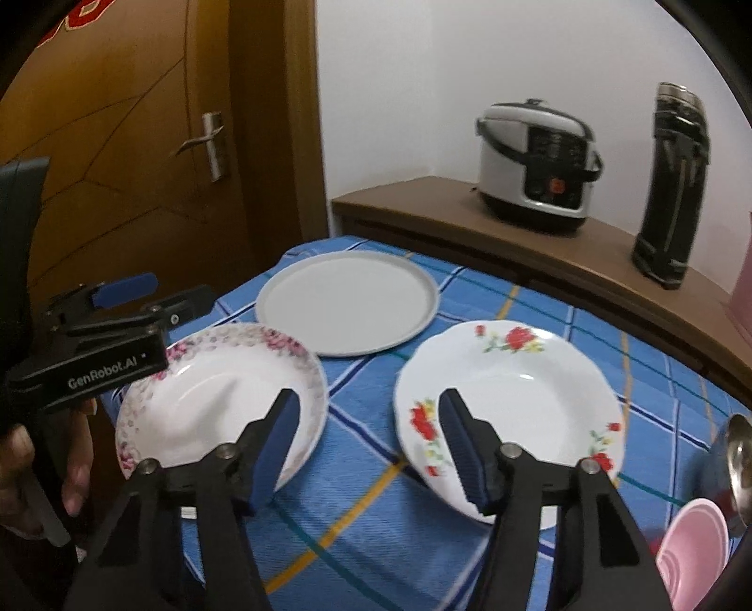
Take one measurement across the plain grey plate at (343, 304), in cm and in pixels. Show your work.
Actual span ≈ 19.9 cm
Edges: (256, 304), (438, 304)
Span in the image = 438 − 256 = 182 px
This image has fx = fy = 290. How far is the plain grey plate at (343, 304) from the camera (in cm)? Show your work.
Depth = focal length × actual span ÷ span in the image = 290 × 19.9 ÷ 182 = 31.7 cm
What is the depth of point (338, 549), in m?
0.122
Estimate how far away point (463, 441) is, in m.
0.084
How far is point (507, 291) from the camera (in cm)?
32.1
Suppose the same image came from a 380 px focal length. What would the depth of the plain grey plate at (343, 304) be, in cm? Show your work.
Depth = focal length × actual span ÷ span in the image = 380 × 19.9 ÷ 182 = 41.5 cm
